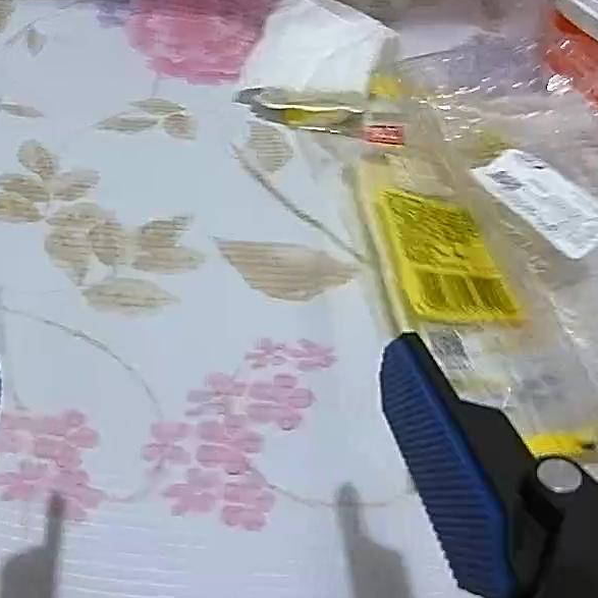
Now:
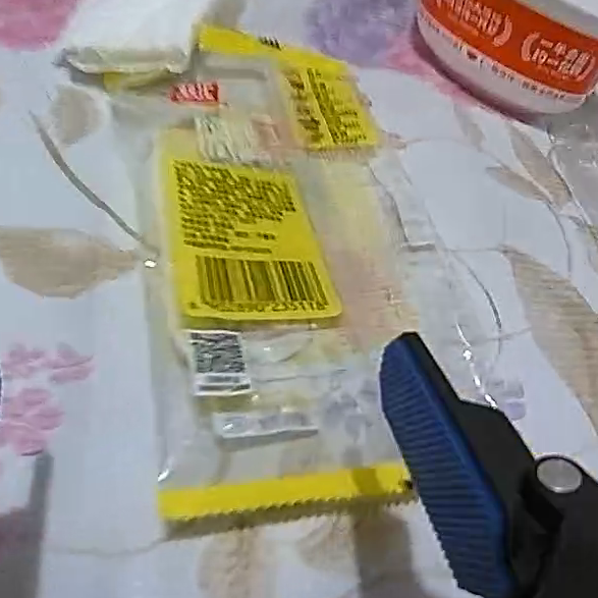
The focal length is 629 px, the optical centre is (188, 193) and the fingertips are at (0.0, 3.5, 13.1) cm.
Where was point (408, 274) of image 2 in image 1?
[569, 290]
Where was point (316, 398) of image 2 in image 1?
[511, 383]
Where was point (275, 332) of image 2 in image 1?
[481, 331]
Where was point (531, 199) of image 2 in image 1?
out of view
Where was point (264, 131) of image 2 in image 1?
[442, 169]
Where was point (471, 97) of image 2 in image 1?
[589, 144]
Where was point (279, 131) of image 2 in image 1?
[454, 169]
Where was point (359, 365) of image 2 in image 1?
[540, 359]
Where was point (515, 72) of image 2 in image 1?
out of view
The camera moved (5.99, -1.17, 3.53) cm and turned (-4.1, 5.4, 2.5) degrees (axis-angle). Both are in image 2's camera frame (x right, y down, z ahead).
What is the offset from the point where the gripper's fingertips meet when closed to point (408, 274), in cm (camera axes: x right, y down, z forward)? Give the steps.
In image 1: (569, 290)
Lens distortion: too large to triangulate
Depth ≈ 20.9 cm
Right of the camera ≈ 7.7 cm
Down from the camera ≈ 2.8 cm
From the fingertips = (right, down, depth) - fingertips = (7.7, 2.8, 20.9) - (0.0, 3.5, 13.1) = (7.7, -0.7, 7.8) cm
Between the fingers? no
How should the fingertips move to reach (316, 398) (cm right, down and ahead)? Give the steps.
In image 1: (511, 383)
Lens distortion: too large to triangulate
Depth ≈ 17.1 cm
Right of the camera ≈ 3.7 cm
Down from the camera ≈ 5.9 cm
From the fingertips = (right, down, depth) - fingertips = (3.7, 5.9, 17.1) - (0.0, 3.5, 13.1) = (3.7, 2.4, 4.0) cm
Between the fingers? no
